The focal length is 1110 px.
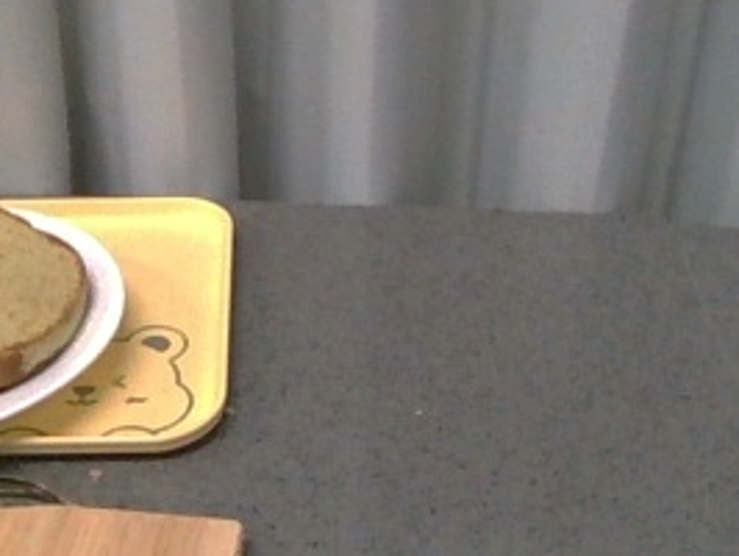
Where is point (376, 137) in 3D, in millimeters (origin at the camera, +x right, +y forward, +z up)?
(3, 695, 88)

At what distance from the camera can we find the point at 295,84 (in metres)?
0.705

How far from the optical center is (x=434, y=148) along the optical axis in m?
0.738

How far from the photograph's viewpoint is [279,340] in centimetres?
59.2

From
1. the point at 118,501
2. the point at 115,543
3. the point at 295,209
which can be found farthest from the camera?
the point at 295,209

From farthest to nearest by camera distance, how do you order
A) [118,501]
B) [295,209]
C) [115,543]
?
[295,209]
[118,501]
[115,543]

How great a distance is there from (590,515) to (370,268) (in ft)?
0.732

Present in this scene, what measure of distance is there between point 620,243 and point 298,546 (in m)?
0.326

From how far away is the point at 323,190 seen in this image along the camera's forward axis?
0.736 meters

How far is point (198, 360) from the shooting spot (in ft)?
1.867

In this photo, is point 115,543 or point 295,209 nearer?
point 115,543

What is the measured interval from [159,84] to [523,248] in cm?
24.6

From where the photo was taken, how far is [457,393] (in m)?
0.556

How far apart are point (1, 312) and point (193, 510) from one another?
4.84 inches

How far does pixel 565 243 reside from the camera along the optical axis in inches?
27.39

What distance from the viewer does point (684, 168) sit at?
74.2cm

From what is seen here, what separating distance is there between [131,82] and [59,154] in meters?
0.078

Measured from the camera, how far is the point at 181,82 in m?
0.673

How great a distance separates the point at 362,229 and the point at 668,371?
0.212 metres

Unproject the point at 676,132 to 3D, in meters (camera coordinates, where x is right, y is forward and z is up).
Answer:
(0.196, 0.729, 0.095)

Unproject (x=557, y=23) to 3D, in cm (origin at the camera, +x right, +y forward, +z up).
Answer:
(11.1, 67.0, 15.3)

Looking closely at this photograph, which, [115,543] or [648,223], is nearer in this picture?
[115,543]
